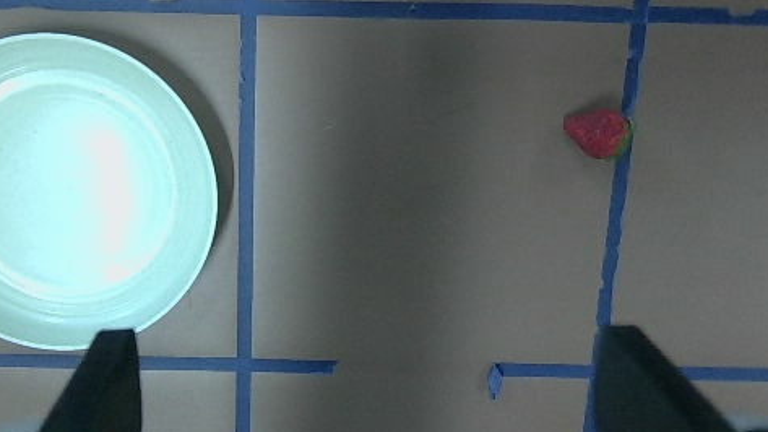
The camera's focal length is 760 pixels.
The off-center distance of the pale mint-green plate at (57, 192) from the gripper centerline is 18 centimetres left.
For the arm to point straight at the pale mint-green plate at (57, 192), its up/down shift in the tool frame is 5 centimetres down.
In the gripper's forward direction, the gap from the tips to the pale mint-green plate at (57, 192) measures 32 centimetres.
